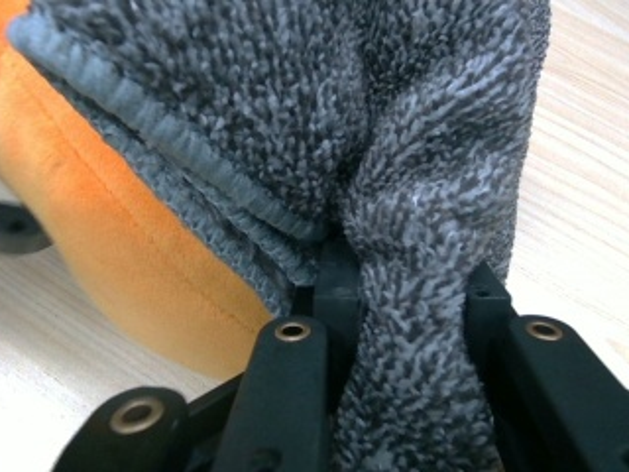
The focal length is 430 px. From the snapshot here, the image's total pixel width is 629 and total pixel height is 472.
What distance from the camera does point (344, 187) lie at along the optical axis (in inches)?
3.37

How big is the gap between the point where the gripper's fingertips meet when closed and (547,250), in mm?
136

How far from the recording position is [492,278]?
0.079m

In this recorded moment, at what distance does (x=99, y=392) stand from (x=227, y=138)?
0.140 meters

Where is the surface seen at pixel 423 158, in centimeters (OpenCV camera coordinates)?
(1.9, -1.4, 7.4)

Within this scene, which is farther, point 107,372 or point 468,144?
point 107,372

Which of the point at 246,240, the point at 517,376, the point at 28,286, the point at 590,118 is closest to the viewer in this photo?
the point at 517,376

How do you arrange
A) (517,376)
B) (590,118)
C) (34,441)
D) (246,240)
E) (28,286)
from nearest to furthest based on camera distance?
(517,376), (246,240), (34,441), (28,286), (590,118)

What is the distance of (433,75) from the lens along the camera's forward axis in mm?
72

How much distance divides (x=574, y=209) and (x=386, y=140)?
190mm

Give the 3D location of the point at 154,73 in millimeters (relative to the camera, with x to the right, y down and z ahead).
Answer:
(-24, -24, 66)

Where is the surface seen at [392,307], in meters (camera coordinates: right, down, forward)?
(0.014, 0.012, 0.073)

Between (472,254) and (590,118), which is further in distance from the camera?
(590,118)

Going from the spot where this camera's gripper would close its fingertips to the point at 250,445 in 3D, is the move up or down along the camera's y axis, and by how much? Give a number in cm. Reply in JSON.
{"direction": "down", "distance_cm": 1.7}

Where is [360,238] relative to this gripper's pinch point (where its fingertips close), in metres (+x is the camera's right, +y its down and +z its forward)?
(-0.011, -0.006, -0.031)

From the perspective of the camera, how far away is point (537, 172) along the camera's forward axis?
0.227 meters

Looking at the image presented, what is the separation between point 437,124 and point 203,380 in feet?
0.469

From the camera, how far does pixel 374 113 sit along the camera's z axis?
8.1 centimetres

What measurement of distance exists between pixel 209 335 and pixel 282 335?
57 millimetres

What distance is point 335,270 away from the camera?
8.3 centimetres

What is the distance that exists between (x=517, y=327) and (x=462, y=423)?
0.018 meters

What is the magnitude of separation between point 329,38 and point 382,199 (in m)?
0.029

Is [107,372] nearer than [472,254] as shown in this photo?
No

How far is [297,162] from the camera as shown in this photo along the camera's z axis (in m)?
0.080

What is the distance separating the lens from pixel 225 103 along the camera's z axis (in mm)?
71

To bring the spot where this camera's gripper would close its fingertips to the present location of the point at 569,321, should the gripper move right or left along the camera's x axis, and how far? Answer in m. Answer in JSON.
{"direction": "right", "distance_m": 0.100}

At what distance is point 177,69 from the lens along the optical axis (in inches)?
2.62
